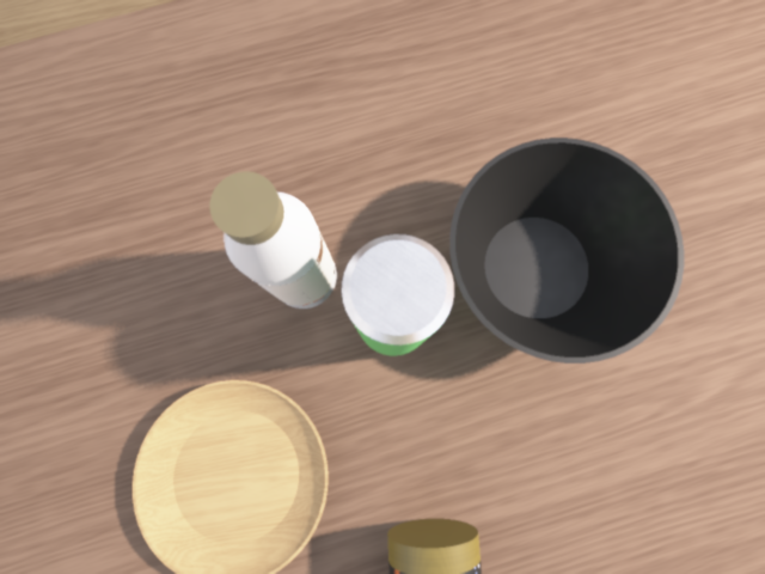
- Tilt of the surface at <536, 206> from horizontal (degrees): 59°
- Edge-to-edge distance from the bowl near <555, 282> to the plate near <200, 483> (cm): 13cm
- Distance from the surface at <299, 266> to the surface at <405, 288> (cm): 6cm
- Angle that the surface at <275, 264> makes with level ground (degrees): 70°
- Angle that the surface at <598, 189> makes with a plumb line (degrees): 27°
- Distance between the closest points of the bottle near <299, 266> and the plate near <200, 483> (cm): 6cm
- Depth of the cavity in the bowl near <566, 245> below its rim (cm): 6cm
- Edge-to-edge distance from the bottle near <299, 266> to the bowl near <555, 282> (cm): 8cm
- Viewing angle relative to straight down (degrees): 10°
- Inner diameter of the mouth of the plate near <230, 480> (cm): 13cm
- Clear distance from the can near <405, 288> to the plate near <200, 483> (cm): 6cm
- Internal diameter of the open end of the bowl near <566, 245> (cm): 14cm
